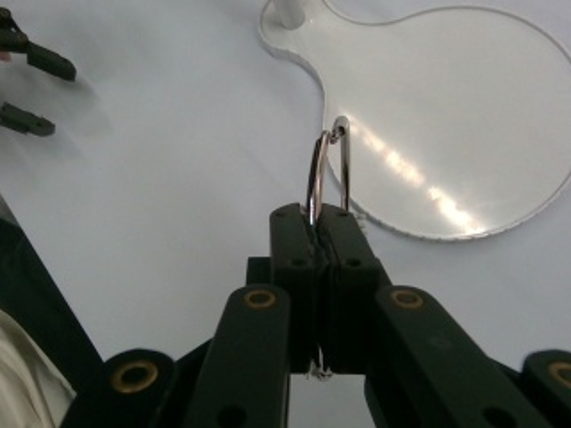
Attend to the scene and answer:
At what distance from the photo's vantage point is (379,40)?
289 mm

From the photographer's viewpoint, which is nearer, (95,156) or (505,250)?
(505,250)

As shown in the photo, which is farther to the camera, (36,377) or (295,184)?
(36,377)

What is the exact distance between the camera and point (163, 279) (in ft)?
1.05

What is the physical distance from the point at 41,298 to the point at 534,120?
513mm

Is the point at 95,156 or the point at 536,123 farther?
the point at 95,156

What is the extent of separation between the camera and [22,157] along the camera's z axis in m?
0.38

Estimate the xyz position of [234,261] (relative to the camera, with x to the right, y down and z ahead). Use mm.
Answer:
(-40, 37, 306)

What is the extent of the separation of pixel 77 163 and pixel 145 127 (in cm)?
7.7

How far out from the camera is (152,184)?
0.34 metres

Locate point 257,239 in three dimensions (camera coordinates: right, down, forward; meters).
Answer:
(-0.022, 0.020, 0.303)

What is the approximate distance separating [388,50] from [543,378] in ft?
0.90

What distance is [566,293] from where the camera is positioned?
0.804 ft

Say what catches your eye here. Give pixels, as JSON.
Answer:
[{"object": "clear round plate", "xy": [470, 116]}]

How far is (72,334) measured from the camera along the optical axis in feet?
1.41

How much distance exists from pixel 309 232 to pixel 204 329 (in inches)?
9.06

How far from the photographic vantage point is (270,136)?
313mm

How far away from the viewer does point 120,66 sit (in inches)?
14.28
